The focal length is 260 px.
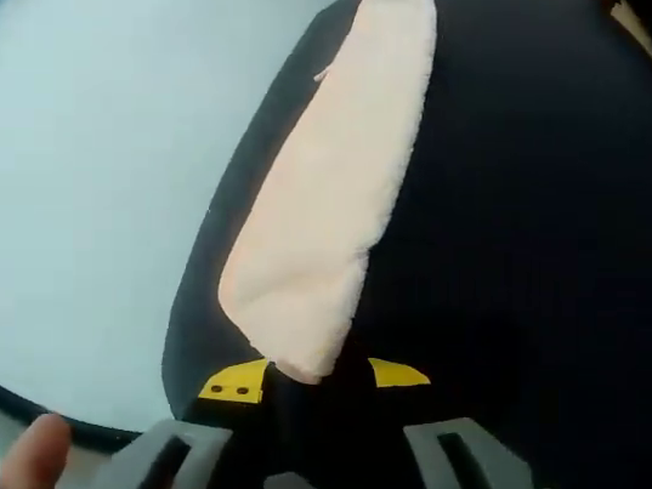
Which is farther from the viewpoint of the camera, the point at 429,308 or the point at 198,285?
the point at 198,285

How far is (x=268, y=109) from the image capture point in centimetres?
43.2

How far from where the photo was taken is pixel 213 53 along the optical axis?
0.43 meters

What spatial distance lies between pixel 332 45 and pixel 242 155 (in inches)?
10.35

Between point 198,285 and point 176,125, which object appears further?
point 176,125

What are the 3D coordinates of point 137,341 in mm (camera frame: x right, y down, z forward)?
(-356, 184, 367)

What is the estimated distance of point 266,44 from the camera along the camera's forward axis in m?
0.52

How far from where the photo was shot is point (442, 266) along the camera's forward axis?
0.11 m

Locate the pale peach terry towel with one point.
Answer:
(330, 188)

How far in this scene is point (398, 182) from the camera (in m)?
0.15

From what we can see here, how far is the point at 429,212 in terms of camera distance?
0.13 metres

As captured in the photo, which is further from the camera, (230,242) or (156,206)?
(156,206)

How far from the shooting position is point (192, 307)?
1.111ft

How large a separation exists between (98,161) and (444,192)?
20.55 inches

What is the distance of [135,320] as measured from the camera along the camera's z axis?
1.206 feet

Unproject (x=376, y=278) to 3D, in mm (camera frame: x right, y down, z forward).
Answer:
(28, 19, 140)

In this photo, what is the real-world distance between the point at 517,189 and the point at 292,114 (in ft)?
1.03

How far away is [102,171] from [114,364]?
0.37 metres
